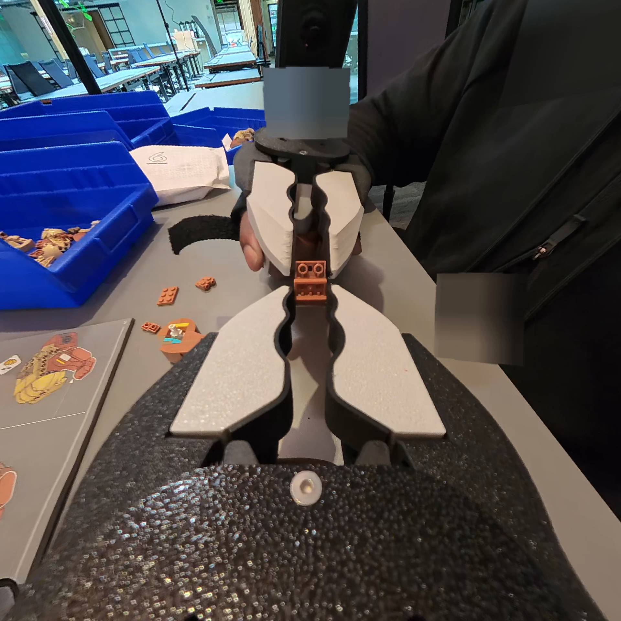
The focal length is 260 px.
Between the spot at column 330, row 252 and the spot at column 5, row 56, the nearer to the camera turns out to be the spot at column 330, row 252.
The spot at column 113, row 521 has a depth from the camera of 4.7cm.
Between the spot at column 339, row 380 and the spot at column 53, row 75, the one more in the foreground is the spot at column 339, row 380.
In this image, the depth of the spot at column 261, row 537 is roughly 4.3cm.
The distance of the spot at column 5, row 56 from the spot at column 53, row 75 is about 207.9cm.
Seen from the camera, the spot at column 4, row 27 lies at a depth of 429.4cm.
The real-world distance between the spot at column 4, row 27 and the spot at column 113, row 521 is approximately 807.9cm.
